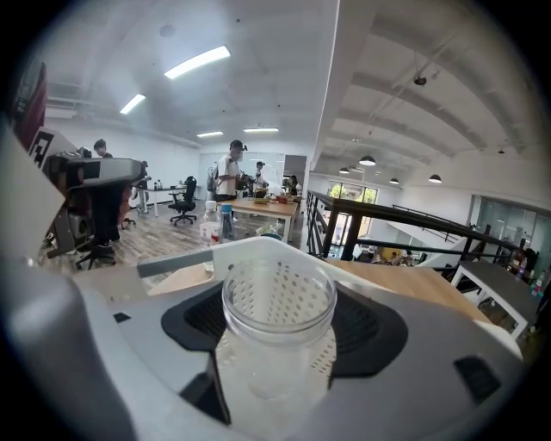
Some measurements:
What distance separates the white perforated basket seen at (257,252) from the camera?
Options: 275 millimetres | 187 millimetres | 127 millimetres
187 millimetres
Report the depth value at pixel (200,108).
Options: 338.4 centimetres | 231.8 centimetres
338.4 centimetres
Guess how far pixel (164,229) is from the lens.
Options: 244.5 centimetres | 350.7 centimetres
244.5 centimetres
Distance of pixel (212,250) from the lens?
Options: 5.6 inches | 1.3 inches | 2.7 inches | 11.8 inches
5.6 inches
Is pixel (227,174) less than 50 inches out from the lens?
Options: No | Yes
No
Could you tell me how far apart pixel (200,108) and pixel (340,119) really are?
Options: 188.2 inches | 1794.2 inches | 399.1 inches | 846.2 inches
188.2 inches
